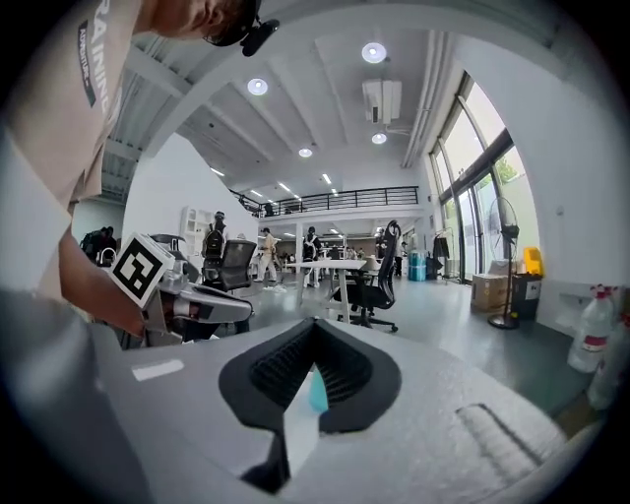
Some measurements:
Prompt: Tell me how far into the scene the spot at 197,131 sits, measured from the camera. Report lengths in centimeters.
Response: 395.3 cm from the camera.

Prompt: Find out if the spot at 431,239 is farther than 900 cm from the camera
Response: no

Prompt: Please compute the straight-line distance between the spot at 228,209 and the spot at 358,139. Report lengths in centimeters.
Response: It's about 555.2 cm.

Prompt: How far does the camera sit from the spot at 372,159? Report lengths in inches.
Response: Depth: 222.6 in.

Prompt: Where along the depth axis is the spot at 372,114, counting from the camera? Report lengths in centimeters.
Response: 310.4 cm from the camera.

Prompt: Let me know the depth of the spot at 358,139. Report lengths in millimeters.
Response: Looks like 5160 mm.

